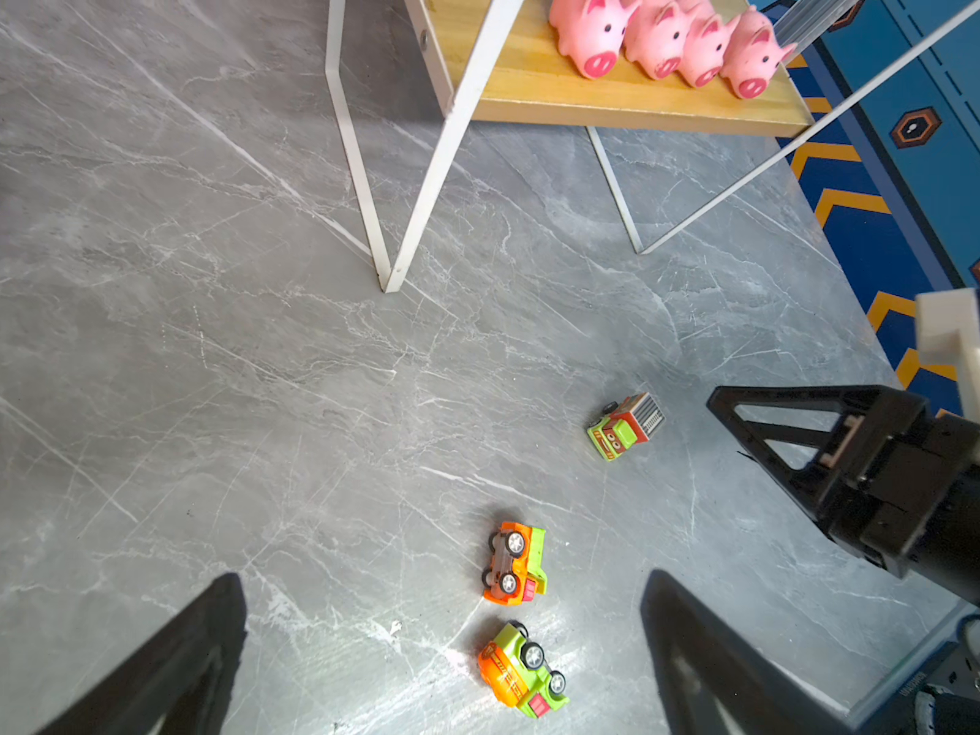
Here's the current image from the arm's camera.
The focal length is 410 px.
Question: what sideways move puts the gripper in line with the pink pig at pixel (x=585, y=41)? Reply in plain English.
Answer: The arm's lateral step to align the jaws with the pink pig at pixel (x=585, y=41) is 6.6 cm right.

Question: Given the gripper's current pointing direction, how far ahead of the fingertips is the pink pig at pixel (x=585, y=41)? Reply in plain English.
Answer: Only counting the approach direction, the pink pig at pixel (x=585, y=41) is forward of the fingertip plane by 17.9 cm.

